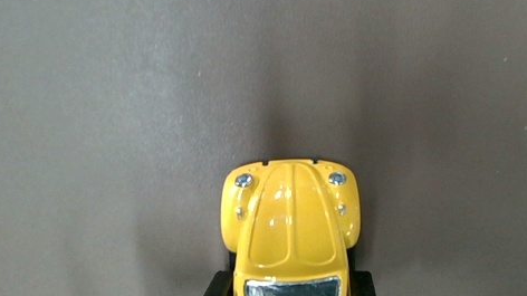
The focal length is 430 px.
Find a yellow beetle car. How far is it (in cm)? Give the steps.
Position in the image: (289, 210)
Endpoints: (233, 277), (347, 277)
Apparent span = 347 - 233 = 114 px
Actual span ≈ 3.4 cm
Depth = focal length * actual span / apparent span = 430 * 3.4 / 114 = 12.8 cm
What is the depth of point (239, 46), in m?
0.153
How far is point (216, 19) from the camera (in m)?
0.151
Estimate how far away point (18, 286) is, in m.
0.154
